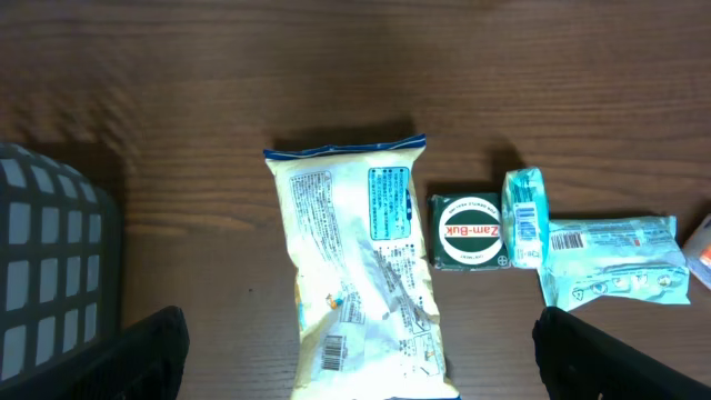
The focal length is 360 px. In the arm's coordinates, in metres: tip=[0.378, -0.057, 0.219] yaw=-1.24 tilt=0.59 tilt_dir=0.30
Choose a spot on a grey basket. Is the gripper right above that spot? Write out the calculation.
Grey basket: at (60, 220)
Where the gripper would land: (351, 276)
Gap right in the image ≈ -0.191 m
Gap up in the image ≈ 0.038 m
Image right, in the arm's axes = (cos(yaw), sin(yaw)) = (cos(-1.24), sin(-1.24)) = (0.325, -0.946)
Image up, in the arm's axes = (-sin(yaw), cos(yaw)) = (0.946, 0.325)
Move = gap right × image right + gap up × image up = -0.191 × (0.325, -0.946) + 0.038 × (0.946, 0.325) = (-0.026, 0.193) m
New position = tip + move = (0.378, -0.057) + (-0.026, 0.193) = (0.352, 0.136) m
Length of the move = √((-0.026)² + 0.193²) = 0.195 m
Lined up (within 0.02 m)? 0.195 ≥ 0.02, so no
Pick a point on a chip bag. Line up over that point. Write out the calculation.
Chip bag: at (371, 355)
Where the gripper would land: (351, 276)
Gap right in the image ≈ 0.016 m
Gap up in the image ≈ -0.057 m
Image right, in the arm's axes = (cos(yaw), sin(yaw)) = (cos(-1.24), sin(-1.24)) = (0.325, -0.946)
Image up, in the arm's axes = (-sin(yaw), cos(yaw)) = (0.946, 0.325)
Move = gap right × image right + gap up × image up = 0.016 × (0.325, -0.946) + (-0.057) × (0.946, 0.325) = (-0.049, -0.034) m
New position = tip + move = (0.378, -0.057) + (-0.049, -0.034) = (0.329, -0.091) m
Length of the move = √((-0.049)² + (-0.034)²) = 0.060 m
Lined up already (within 0.02 m)? 0.060 ≥ 0.02, so no
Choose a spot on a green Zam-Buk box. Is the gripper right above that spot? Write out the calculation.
Green Zam-Buk box: at (468, 243)
Where the gripper would land: (351, 276)
Gap right in the image ≈ 0.096 m
Gap up in the image ≈ 0.026 m
Image right, in the arm's axes = (cos(yaw), sin(yaw)) = (cos(-1.24), sin(-1.24)) = (0.325, -0.946)
Image up, in the arm's axes = (-sin(yaw), cos(yaw)) = (0.946, 0.325)
Move = gap right × image right + gap up × image up = 0.096 × (0.325, -0.946) + 0.026 × (0.946, 0.325) = (0.056, -0.082) m
New position = tip + move = (0.378, -0.057) + (0.056, -0.082) = (0.434, -0.139) m
Length of the move = √(0.056² + (-0.082)²) = 0.099 m
Lined up (within 0.02 m)? 0.099 ≥ 0.02, so no
